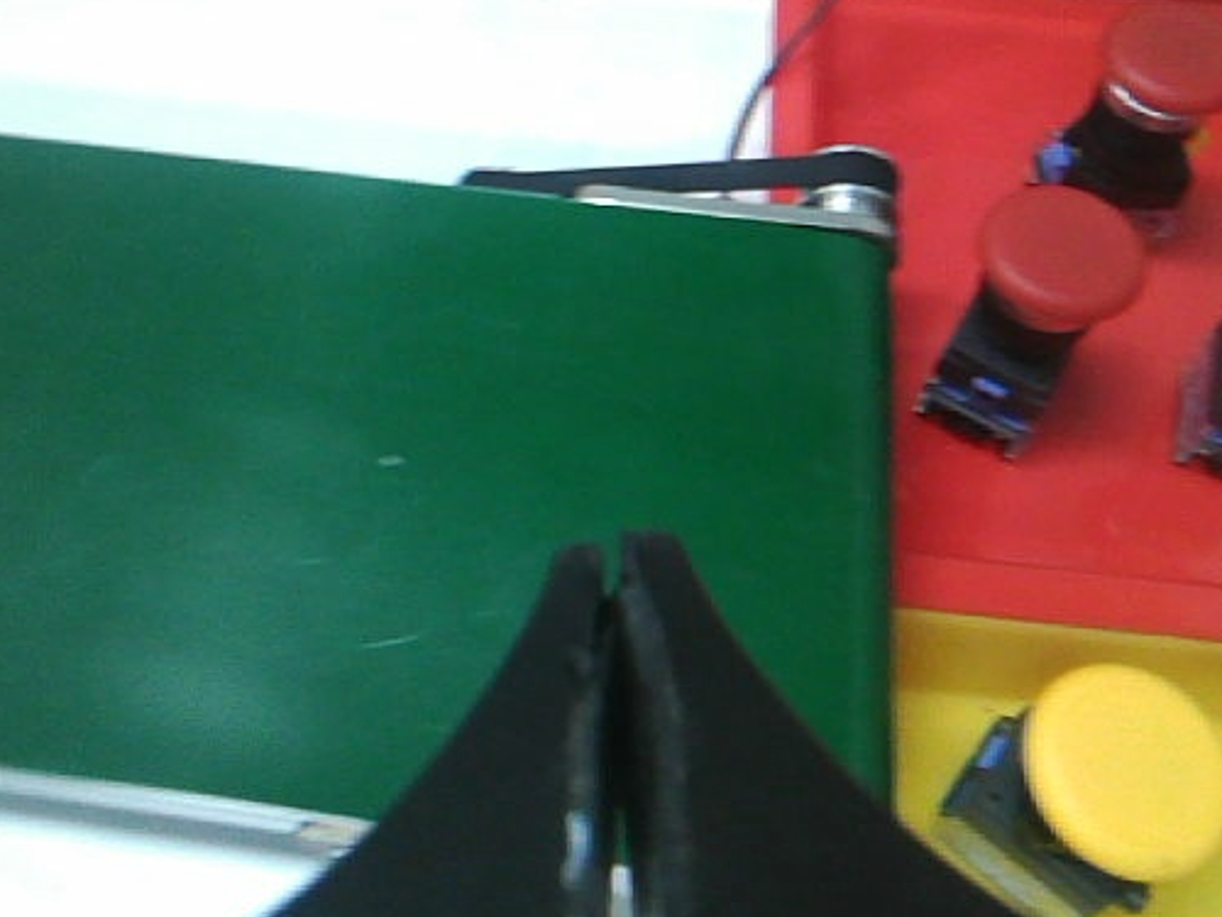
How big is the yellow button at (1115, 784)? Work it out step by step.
Actual span ≈ 3.6 cm
Endpoints: (1061, 839), (1196, 704)
Span in pixels = √((1196 - 1061)² + (839 - 704)²) = 191 px
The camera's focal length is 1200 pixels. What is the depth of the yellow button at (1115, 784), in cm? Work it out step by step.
Distance from the camera = focal length × actual span / span in pixels = 1200 × 3.6 / 191 = 22.6 cm
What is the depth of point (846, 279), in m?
0.284
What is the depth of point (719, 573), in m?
0.249
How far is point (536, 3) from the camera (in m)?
0.428
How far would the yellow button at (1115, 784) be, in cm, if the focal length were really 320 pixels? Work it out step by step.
Distance from the camera = focal length × actual span / span in pixels = 320 × 3.6 / 191 = 6.0 cm
